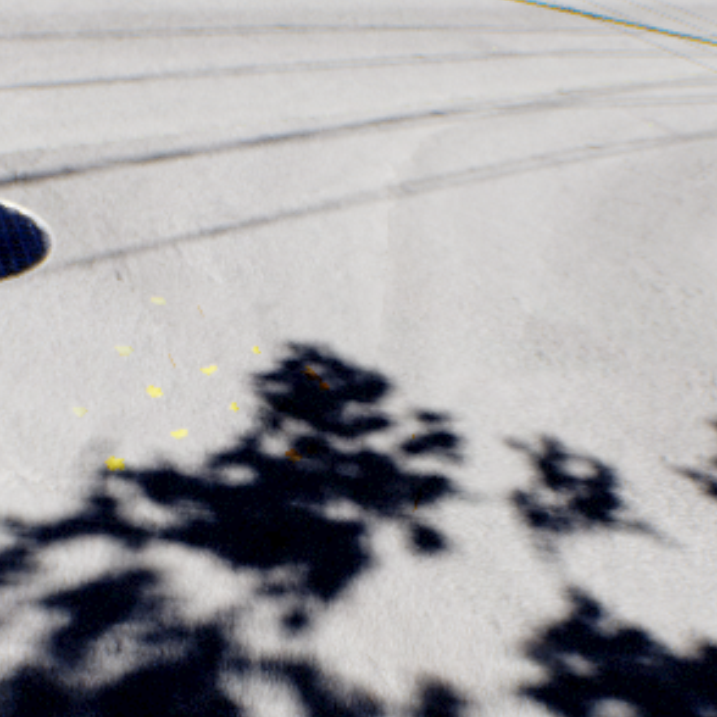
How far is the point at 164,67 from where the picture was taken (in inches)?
325

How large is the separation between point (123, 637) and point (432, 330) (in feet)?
10.4

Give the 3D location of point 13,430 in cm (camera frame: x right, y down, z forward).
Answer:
(-168, 35, 361)

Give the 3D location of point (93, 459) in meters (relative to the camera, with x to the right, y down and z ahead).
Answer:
(-1.28, 0.49, 3.60)

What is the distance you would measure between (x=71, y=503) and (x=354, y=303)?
2622 mm

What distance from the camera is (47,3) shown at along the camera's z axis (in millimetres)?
9026

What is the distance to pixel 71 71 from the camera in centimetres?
756

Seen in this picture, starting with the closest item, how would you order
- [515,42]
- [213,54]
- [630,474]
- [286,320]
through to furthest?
1. [630,474]
2. [286,320]
3. [213,54]
4. [515,42]

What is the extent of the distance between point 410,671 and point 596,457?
6.84 ft

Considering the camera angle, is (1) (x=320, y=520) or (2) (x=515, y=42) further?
(2) (x=515, y=42)

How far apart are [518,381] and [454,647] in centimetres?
223

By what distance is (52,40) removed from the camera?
8.12 m

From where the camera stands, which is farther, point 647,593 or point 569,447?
point 569,447

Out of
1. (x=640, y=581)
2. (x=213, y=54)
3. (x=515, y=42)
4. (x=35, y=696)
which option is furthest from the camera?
(x=515, y=42)

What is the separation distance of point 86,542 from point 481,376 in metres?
2.79

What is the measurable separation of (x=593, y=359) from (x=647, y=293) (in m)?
1.37

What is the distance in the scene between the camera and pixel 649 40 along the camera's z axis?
15059 millimetres

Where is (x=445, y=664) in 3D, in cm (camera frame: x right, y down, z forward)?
(36, 130, 320)

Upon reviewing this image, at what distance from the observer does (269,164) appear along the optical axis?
6.93 m

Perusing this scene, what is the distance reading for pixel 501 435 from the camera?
15.2 ft

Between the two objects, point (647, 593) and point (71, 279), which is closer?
point (647, 593)

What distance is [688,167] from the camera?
32.1 ft

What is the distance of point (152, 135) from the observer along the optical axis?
6.84 meters
